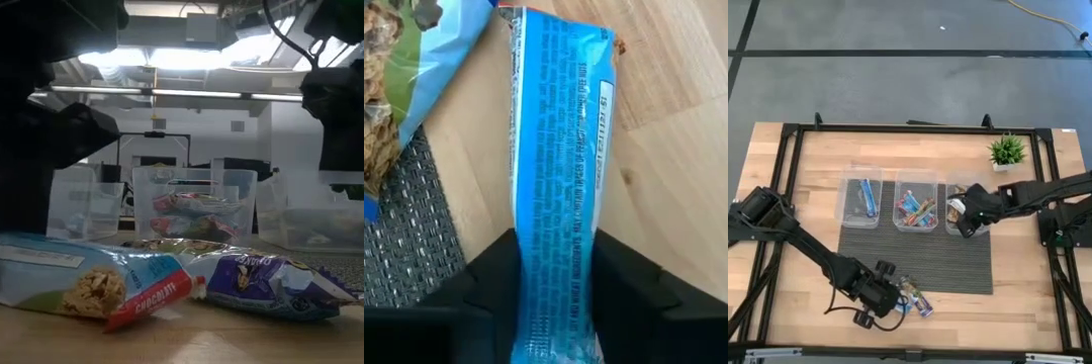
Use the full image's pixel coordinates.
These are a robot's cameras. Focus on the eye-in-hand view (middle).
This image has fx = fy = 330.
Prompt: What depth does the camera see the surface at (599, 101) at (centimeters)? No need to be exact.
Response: 10 centimeters.

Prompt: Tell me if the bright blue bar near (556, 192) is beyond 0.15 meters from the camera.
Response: No.

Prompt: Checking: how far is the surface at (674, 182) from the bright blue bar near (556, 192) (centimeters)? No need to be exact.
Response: 5 centimeters.

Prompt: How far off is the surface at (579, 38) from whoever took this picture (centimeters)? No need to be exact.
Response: 10 centimeters.

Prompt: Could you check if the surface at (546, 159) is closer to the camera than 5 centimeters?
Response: No.

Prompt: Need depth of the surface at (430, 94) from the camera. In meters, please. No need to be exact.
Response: 0.10 meters.

